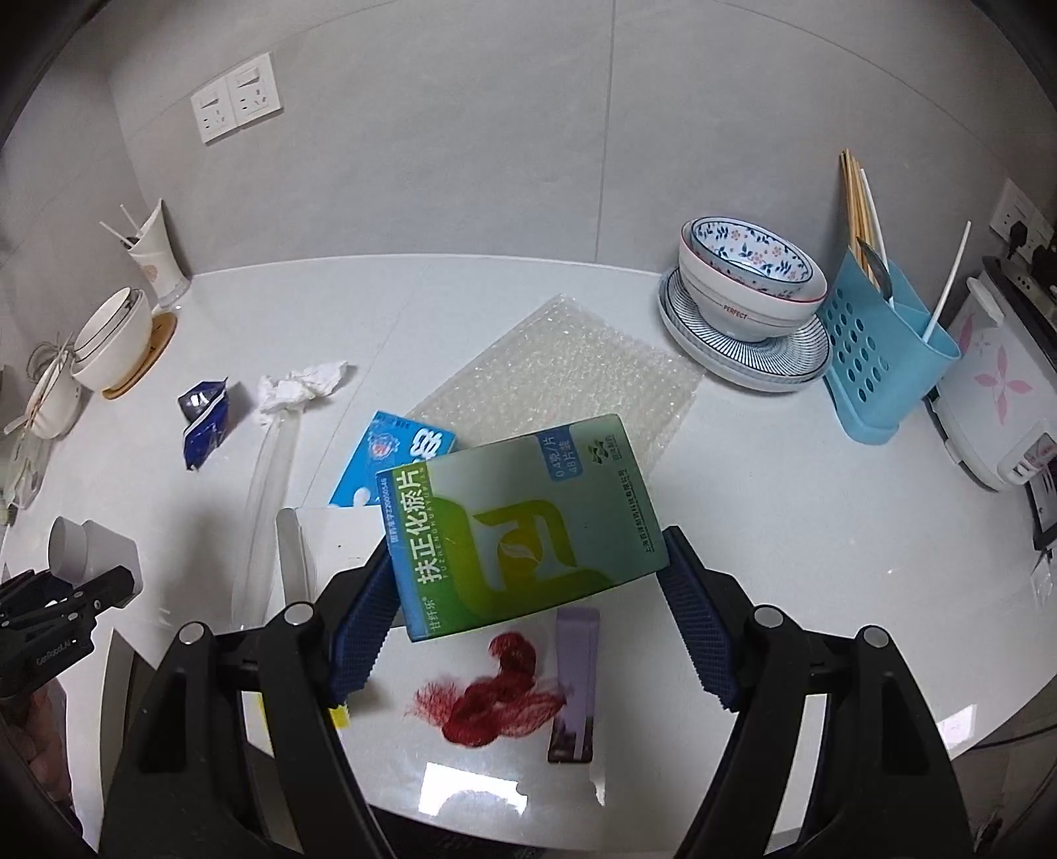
Is a small rightward camera yaw a good way to centre the white tissue near [277, 395]? -> no
If the camera pans right, will the white tissue near [277, 395] drift toward the middle of the frame? -> no
